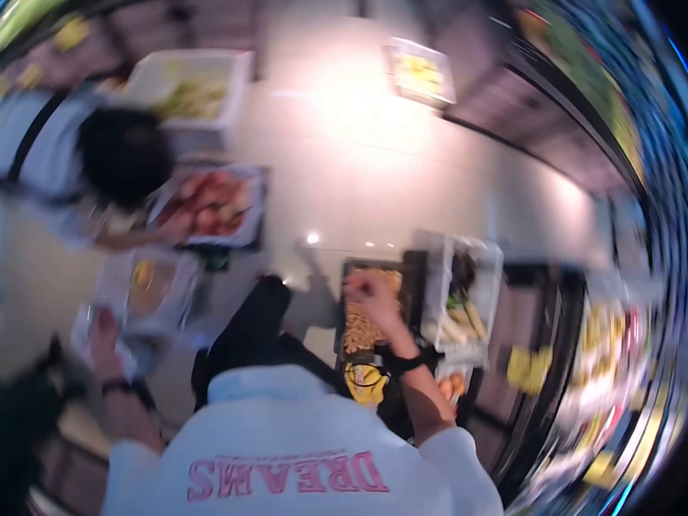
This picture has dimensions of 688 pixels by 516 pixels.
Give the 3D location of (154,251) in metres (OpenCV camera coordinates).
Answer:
(-0.742, -0.016, 0.849)

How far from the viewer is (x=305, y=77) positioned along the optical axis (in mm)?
1205

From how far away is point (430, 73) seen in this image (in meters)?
1.387

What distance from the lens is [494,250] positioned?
109.2 cm

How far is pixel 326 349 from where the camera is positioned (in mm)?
1252

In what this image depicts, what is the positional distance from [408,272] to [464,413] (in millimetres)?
833

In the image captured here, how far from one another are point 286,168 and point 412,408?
3.953ft

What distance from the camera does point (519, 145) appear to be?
1.310m

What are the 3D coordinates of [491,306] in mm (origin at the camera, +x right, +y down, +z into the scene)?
(714, 242, 1124)

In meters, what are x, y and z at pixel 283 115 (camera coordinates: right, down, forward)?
(-0.308, -0.744, 1.215)

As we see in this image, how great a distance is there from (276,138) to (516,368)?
1.571 meters

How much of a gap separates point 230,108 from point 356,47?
88.9cm

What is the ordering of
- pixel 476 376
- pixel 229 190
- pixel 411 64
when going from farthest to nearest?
pixel 411 64 → pixel 476 376 → pixel 229 190

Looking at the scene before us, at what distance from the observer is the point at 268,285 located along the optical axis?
96.9 centimetres

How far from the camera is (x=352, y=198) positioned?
1.291 metres

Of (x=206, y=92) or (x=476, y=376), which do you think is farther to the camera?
(x=476, y=376)

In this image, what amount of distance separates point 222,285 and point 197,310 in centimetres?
17.2

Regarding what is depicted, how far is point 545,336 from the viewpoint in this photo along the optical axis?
2.542 feet

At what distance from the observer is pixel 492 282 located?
43.66 inches

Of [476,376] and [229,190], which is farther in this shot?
[476,376]

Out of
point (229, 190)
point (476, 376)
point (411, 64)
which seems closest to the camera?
point (229, 190)

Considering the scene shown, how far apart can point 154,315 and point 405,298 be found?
1.201m
